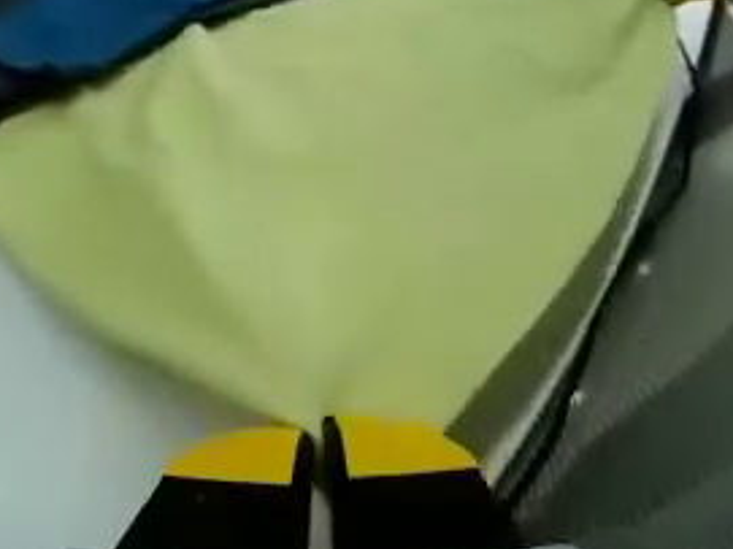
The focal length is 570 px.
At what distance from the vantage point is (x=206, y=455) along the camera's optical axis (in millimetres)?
96

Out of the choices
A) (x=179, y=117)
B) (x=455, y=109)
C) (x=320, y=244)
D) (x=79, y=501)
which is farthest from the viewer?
(x=455, y=109)

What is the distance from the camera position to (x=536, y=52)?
0.294 metres

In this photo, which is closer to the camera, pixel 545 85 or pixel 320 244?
pixel 320 244

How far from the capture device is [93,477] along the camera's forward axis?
16.3 cm

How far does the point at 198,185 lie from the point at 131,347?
69 millimetres

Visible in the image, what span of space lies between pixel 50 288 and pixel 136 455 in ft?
0.227

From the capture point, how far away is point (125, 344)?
184 millimetres

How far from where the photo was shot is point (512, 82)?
28.2 cm

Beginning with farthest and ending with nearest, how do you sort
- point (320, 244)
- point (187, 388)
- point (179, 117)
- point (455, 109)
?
point (455, 109) → point (179, 117) → point (320, 244) → point (187, 388)

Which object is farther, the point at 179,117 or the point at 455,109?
the point at 455,109

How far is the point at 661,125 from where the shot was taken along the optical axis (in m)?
0.324

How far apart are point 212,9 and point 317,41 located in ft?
0.199

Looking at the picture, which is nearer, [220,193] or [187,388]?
[187,388]

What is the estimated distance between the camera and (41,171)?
0.210 metres

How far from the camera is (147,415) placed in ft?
0.584

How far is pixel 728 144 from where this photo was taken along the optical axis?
0.992ft

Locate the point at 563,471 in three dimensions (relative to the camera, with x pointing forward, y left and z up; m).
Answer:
(0.204, -0.075, -0.078)

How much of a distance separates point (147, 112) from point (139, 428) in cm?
13.8

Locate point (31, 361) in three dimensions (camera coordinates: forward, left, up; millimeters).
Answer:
(175, 114, -35)

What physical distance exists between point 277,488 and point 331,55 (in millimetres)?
244

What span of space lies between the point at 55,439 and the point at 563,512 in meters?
0.175

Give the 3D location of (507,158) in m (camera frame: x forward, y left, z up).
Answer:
(0.241, -0.062, 0.049)
